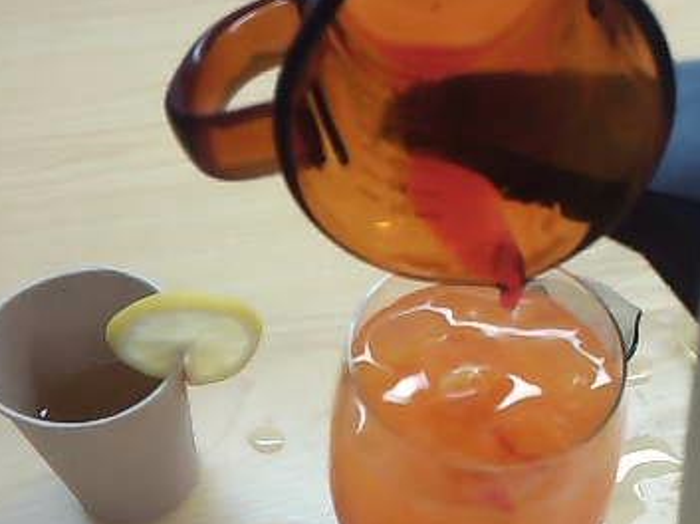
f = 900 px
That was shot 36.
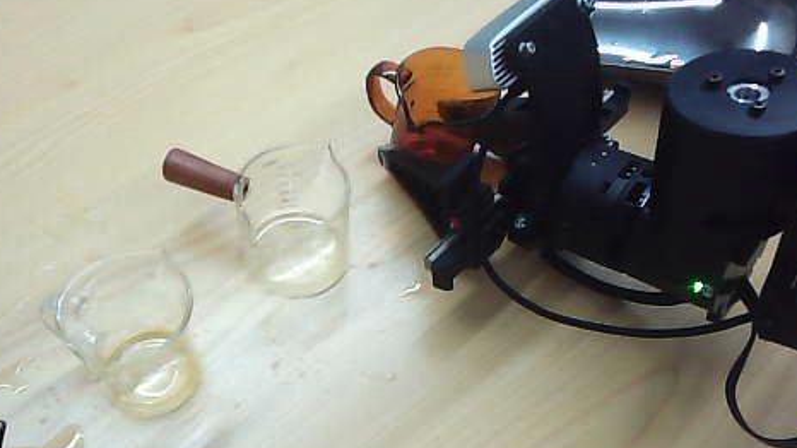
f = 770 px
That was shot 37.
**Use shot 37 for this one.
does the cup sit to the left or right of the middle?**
Left

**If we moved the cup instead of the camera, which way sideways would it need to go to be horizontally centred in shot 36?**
Left

